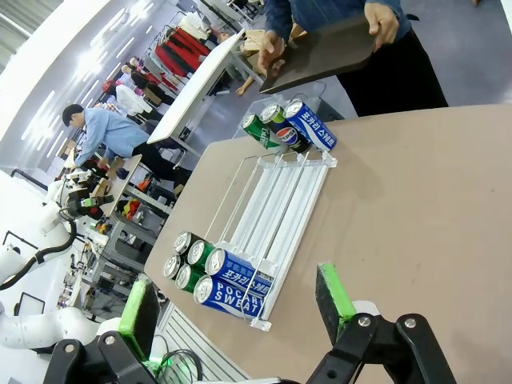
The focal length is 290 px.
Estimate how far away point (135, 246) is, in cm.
293.7
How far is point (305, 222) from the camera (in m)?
0.575
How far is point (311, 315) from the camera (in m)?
0.464
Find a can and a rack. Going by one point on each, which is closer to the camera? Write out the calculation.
Can: at (299, 114), depth ≈ 57.9 cm
Rack: at (264, 230), depth ≈ 65.7 cm
Compare the depths: 57.9 < 65.7
Closer to the camera: can
